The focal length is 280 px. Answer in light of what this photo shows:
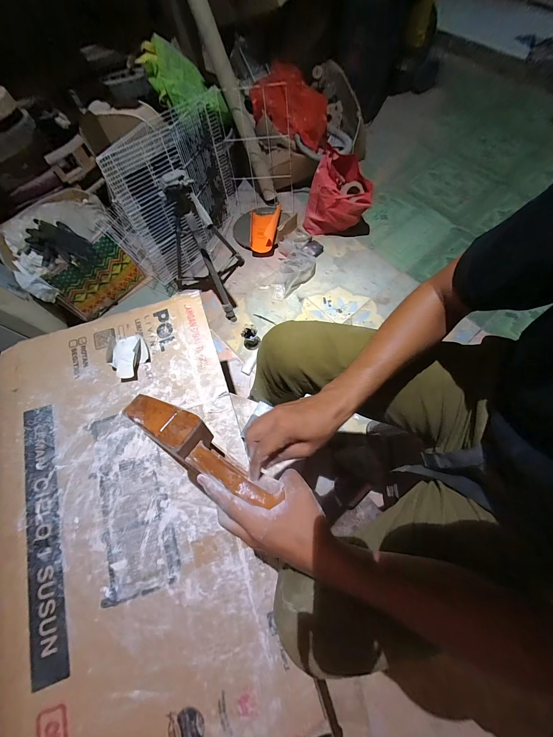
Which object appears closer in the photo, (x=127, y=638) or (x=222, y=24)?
(x=127, y=638)

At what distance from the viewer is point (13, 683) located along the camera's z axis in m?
0.487

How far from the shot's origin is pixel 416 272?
4.161 ft

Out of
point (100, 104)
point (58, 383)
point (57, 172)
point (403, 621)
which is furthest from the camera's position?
point (57, 172)

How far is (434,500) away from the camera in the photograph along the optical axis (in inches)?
17.06

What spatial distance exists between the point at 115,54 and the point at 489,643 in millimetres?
1881

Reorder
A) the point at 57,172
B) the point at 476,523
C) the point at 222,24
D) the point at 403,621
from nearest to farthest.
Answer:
the point at 403,621
the point at 476,523
the point at 57,172
the point at 222,24

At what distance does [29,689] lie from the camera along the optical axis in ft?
1.591

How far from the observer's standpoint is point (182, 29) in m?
1.103

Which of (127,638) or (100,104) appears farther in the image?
(100,104)

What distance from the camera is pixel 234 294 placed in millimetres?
1270

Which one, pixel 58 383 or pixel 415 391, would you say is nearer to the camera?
pixel 415 391

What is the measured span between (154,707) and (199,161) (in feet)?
4.933

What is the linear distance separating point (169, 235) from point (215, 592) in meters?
1.119

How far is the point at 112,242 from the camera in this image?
1.102m

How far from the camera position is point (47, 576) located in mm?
540

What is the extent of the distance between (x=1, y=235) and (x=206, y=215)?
85.6cm

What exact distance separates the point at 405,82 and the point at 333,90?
49.2cm

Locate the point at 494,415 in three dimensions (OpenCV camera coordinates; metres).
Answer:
(0.298, 0.064, 0.389)

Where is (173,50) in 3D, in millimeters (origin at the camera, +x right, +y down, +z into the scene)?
(-413, -1274, 1140)

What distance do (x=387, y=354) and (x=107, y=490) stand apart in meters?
0.618

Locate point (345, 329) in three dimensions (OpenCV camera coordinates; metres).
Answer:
(0.118, -0.067, 0.485)

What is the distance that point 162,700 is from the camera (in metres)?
0.487
